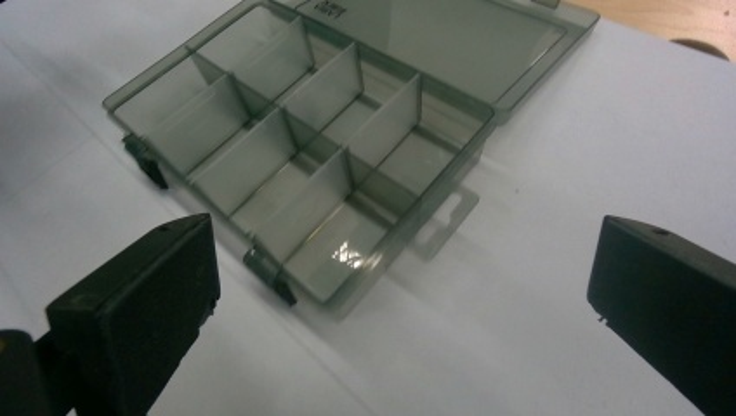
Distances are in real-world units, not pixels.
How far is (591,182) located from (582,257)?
1.85 inches

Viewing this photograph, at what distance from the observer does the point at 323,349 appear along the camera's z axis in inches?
7.34

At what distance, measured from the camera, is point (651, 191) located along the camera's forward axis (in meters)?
0.206

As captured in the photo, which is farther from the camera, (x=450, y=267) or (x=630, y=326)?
(x=450, y=267)

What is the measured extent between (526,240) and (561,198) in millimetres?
34

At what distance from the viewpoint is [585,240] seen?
198mm

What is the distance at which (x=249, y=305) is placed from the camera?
20.1cm

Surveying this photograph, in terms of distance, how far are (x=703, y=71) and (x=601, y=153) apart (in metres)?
0.097

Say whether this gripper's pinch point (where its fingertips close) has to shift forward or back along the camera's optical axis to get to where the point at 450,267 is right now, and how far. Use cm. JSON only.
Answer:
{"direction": "forward", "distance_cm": 8.6}

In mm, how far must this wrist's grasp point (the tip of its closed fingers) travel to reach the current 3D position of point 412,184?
114

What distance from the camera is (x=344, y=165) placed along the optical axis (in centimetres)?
19.9

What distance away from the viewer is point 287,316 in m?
0.196

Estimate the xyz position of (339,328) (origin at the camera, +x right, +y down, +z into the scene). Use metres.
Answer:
(-0.014, 0.061, 0.190)

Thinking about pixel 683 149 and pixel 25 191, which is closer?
pixel 683 149

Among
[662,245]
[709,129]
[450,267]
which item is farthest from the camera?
[709,129]

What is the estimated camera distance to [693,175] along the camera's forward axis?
0.682 feet

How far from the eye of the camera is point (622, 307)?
0.083 metres

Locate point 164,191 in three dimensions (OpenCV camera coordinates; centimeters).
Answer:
(-13.2, -1.0, 24.4)

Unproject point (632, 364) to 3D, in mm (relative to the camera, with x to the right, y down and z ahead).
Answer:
(119, 71, 168)

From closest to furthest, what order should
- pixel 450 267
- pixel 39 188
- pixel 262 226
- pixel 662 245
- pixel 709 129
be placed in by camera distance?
pixel 662 245
pixel 262 226
pixel 450 267
pixel 709 129
pixel 39 188

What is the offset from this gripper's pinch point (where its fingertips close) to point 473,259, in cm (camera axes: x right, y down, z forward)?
(4.7, 2.1, 8.7)

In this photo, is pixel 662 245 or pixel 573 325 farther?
pixel 573 325

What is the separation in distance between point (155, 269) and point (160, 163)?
0.171 m

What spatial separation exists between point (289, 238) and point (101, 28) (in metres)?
0.301

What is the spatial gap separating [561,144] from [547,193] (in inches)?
1.43

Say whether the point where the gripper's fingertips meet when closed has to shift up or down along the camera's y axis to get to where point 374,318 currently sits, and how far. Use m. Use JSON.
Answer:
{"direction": "down", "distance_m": 0.049}

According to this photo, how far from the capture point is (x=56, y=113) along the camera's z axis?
291 millimetres
